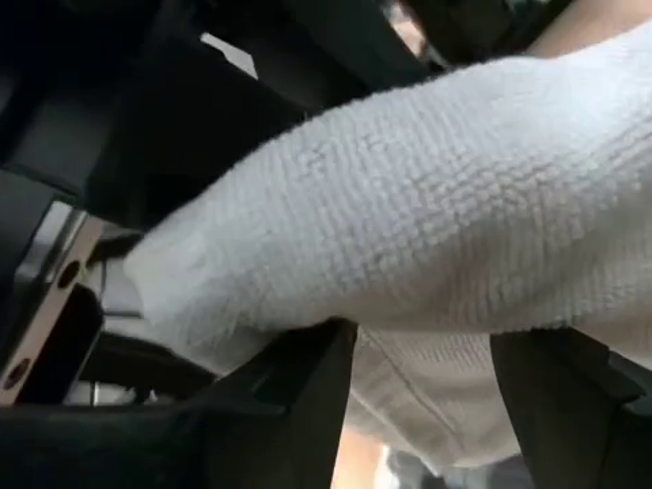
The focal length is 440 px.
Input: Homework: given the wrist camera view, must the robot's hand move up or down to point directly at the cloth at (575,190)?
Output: As shown by the wrist cam, the gripper reaches the cloth at (575,190) in aim by moving up.
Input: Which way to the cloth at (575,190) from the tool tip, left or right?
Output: Aligning the TCP with the cloth at (575,190) requires a shift to the right.
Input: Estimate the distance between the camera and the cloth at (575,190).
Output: From the viewpoint of this photo, the cloth at (575,190) is 6.5 centimetres away.
